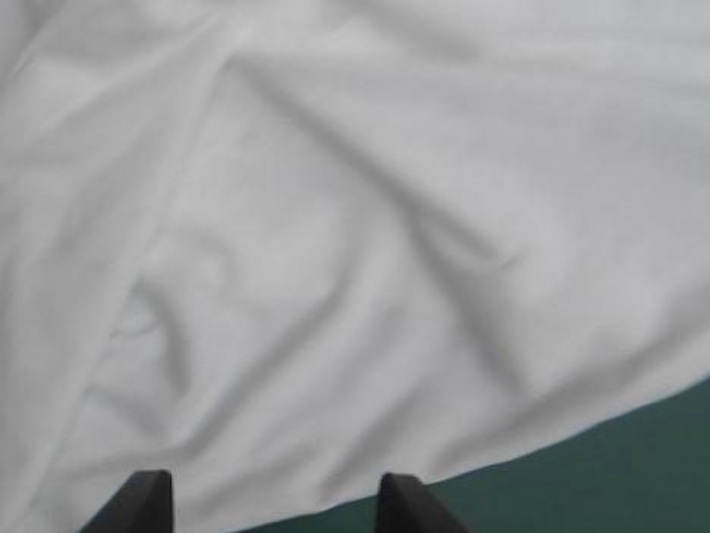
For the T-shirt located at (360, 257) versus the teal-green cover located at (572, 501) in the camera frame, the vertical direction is up.
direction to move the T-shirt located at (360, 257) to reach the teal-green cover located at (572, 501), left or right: right
